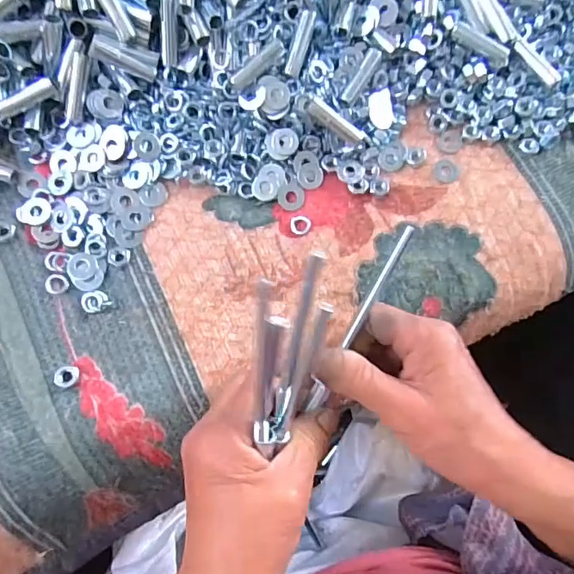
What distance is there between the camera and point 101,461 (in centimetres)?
30.5

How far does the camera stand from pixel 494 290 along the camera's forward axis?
33.8 cm

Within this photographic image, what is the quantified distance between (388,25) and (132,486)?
1.198ft

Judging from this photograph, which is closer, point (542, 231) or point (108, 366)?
point (108, 366)

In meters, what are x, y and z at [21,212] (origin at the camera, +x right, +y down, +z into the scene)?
(-0.174, -0.049, 0.322)

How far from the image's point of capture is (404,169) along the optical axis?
14.03 inches

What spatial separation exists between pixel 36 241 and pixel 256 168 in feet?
0.505

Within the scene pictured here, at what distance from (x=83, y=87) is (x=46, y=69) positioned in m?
0.028

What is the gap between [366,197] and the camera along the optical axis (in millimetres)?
351

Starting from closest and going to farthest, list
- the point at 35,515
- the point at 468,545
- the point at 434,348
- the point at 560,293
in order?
the point at 434,348
the point at 35,515
the point at 468,545
the point at 560,293

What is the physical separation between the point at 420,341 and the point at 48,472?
23.1cm

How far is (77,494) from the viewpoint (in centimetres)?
30.7

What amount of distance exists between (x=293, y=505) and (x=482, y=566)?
161 millimetres

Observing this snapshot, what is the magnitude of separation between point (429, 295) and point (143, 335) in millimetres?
192

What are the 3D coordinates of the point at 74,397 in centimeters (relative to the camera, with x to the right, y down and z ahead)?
(-12.9, 6.7, 29.8)

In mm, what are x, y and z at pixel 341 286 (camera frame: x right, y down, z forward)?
(37, -1, 332)

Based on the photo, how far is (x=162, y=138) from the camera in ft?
1.100

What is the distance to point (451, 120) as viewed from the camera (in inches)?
14.26

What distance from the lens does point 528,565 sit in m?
0.315

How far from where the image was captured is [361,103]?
35.1 cm

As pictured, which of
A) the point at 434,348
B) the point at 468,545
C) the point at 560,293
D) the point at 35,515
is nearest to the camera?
the point at 434,348

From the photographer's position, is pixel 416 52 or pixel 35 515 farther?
pixel 416 52

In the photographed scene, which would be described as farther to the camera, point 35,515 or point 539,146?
point 539,146
